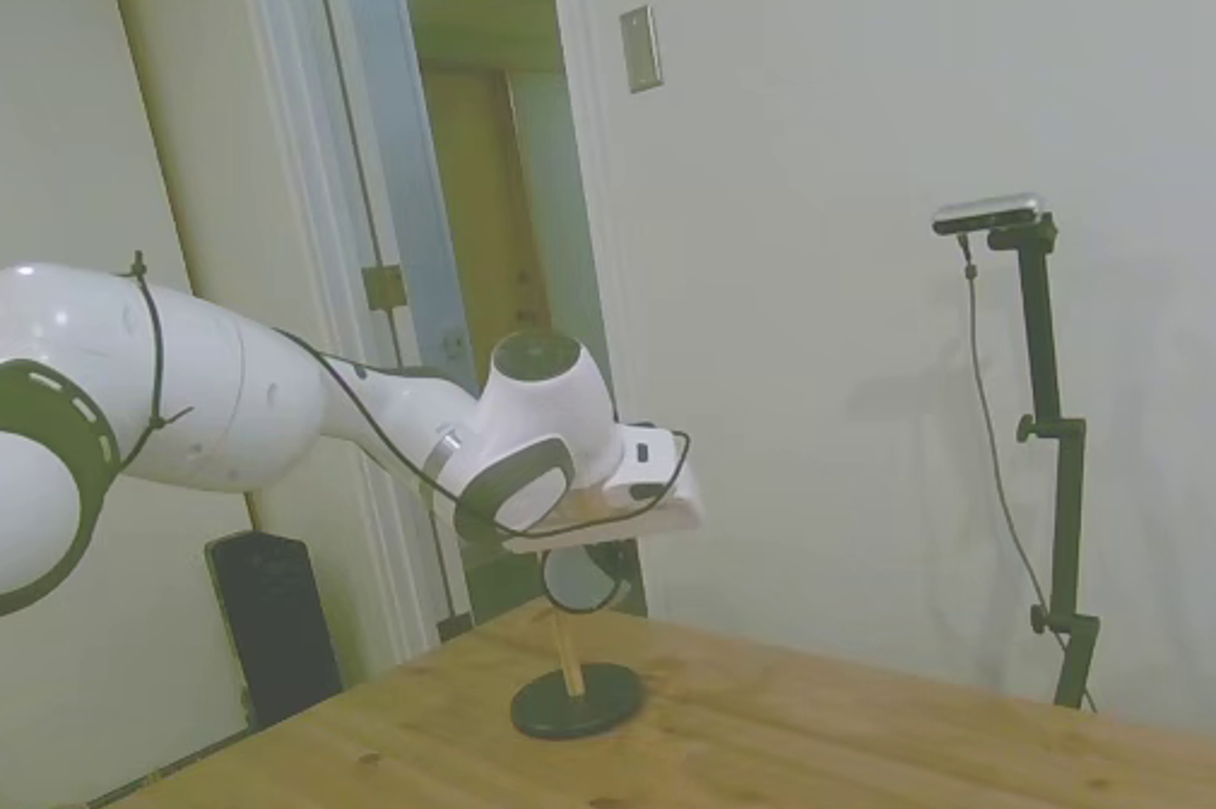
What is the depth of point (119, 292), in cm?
48.7
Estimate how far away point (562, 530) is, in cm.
91.4
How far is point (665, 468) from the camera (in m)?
0.846
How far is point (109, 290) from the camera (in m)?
0.483
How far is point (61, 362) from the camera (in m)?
0.455
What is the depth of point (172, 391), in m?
0.496
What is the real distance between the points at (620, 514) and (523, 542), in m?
0.104
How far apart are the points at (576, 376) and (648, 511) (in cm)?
19.7
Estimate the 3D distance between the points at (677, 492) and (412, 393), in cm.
24.9
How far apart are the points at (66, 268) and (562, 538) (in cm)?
51.0
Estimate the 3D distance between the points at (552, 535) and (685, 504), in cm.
13.6
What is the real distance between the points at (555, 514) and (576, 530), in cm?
3.2
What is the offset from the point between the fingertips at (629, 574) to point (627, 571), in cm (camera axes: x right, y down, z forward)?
-0.1, -0.5, -2.6
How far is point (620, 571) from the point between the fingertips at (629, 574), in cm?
2.9
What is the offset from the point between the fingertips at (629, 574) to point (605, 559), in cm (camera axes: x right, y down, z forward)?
-2.2, -1.9, -4.7
